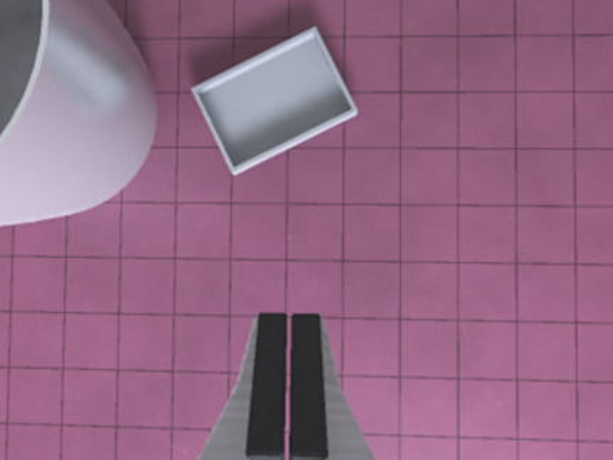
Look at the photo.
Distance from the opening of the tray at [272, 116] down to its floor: 0.8 cm
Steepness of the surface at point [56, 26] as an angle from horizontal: 90°
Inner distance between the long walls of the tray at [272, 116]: 4.7 cm
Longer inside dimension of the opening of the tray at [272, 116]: 7.2 cm
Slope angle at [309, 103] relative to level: 0°
